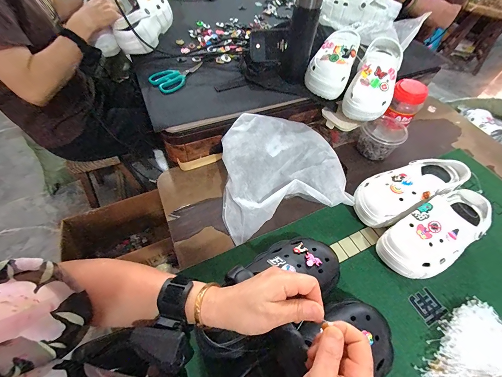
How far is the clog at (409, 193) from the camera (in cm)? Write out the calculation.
Opposite edges: (357, 215), (463, 162)
Physical span ≈ 26.8 cm
Span in pixels = √((463 − 357)² + (215 − 162)²) = 119 px
Focal length ≈ 250 px
Distance from the camera = focal length × physical span / span in pixels = 250 × 26.8 / 119 = 56.3 cm
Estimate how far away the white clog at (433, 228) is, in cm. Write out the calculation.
Opposite edges: (390, 268), (486, 198)
Physical span ≈ 24.2 cm
Span in pixels = √((486 − 390)² + (268 − 198)²) = 119 px
Distance from the camera = focal length × physical span / span in pixels = 250 × 24.2 / 119 = 50.8 cm
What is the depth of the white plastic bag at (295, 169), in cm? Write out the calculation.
Opposite edges: (223, 197), (353, 198)
Physical span ≈ 31.2 cm
Span in pixels = √((353 − 223)² + (198 − 197)²) = 130 px
Distance from the camera = focal length × physical span / span in pixels = 250 × 31.2 / 130 = 60.0 cm
